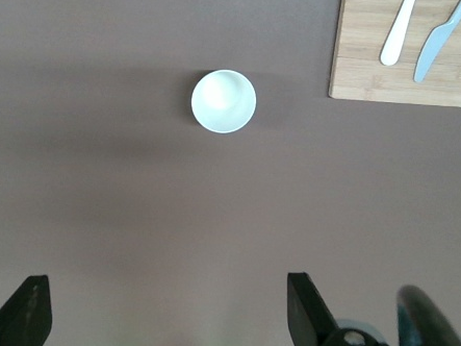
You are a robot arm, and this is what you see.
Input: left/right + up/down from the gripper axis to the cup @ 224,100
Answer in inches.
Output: Right by 2.2in, up by 2.3in.
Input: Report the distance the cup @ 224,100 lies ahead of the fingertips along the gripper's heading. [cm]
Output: 39.8cm.
